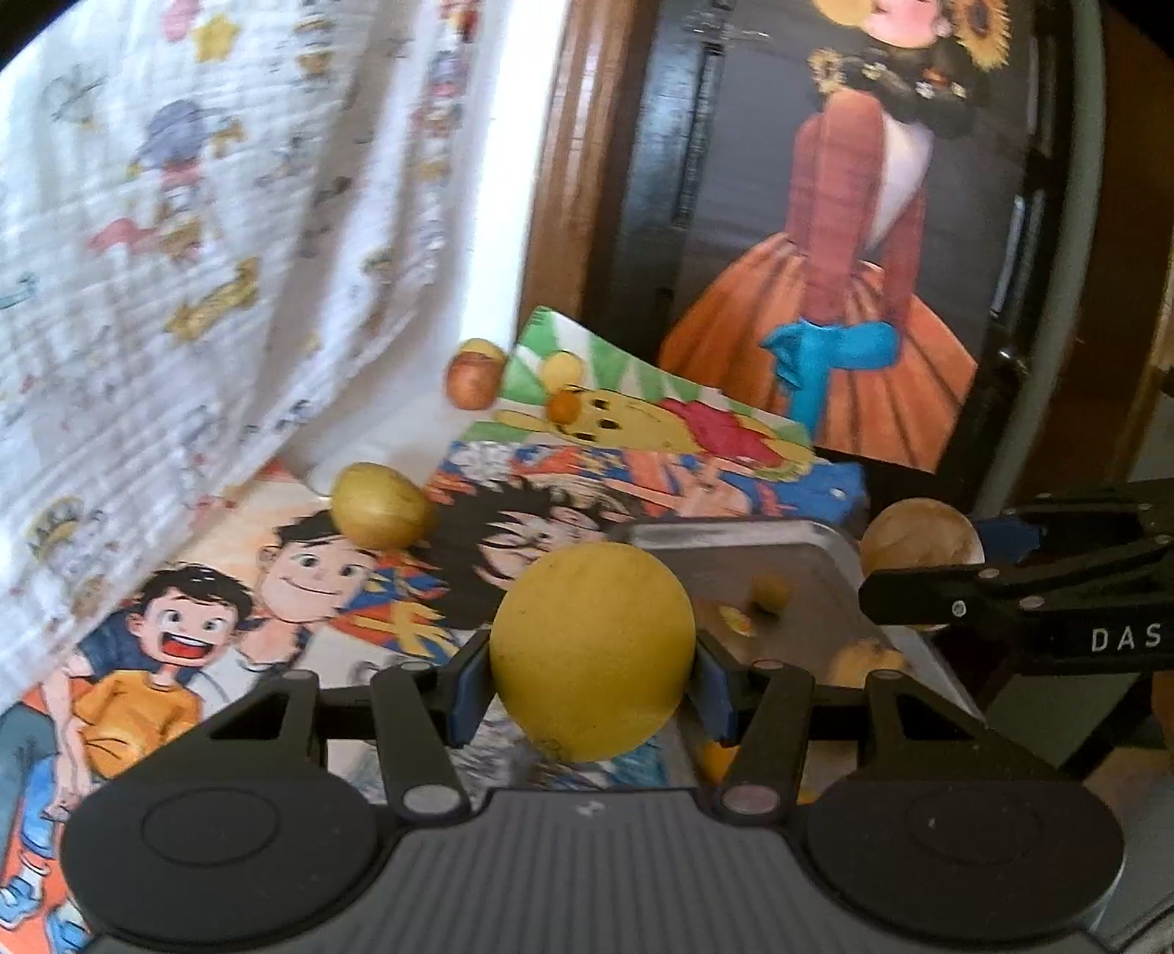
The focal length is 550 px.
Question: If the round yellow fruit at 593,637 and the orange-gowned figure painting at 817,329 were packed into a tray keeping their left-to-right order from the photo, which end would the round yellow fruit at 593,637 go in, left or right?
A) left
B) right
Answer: A

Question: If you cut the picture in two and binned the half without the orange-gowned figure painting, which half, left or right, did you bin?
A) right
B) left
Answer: B

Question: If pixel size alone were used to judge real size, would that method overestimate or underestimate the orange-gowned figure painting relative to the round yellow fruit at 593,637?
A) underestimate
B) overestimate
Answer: A

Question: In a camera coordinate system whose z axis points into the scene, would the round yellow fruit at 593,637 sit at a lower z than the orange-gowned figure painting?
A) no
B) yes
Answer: B

